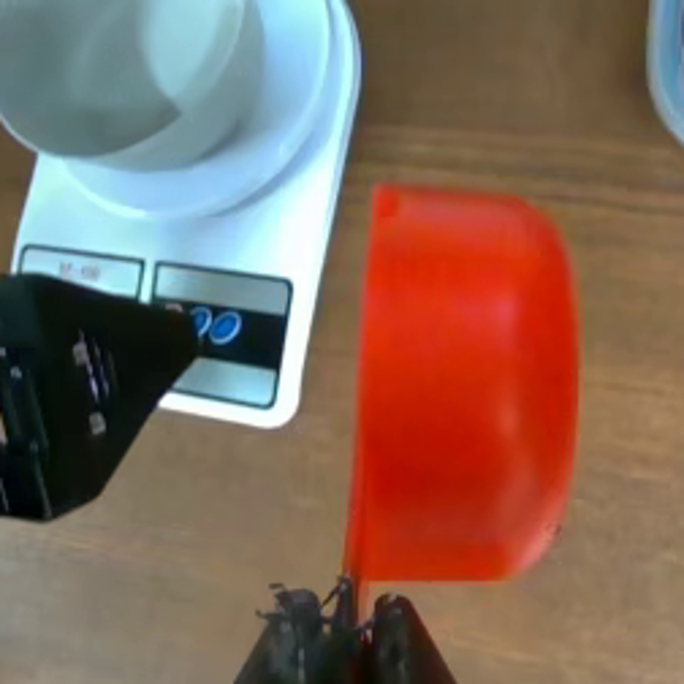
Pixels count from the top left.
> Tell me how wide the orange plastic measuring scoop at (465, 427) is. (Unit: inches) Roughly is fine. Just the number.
1
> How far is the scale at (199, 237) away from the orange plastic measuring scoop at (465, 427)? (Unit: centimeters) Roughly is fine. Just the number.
31
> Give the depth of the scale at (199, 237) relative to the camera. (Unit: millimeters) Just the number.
389
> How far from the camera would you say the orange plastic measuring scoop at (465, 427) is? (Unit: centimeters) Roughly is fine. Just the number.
9
